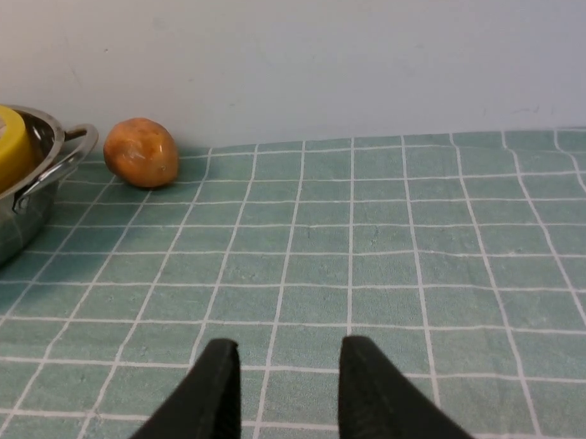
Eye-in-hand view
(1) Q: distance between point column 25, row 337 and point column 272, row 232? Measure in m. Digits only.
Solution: 0.184
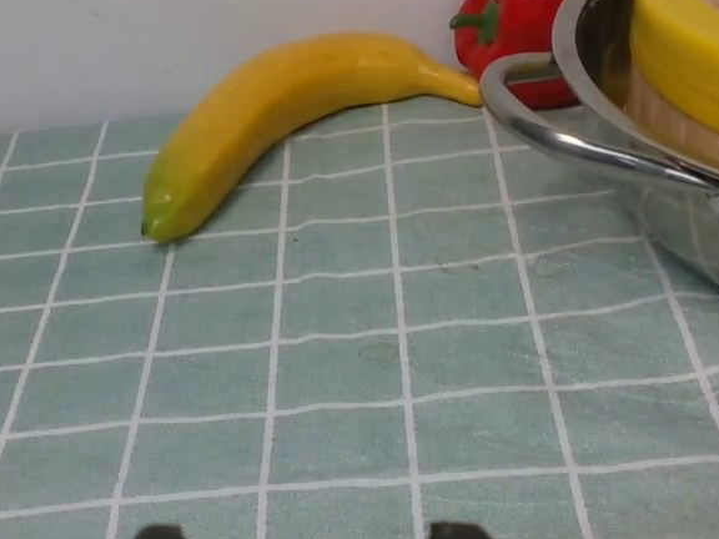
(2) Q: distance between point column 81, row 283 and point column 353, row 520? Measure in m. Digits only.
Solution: 0.177
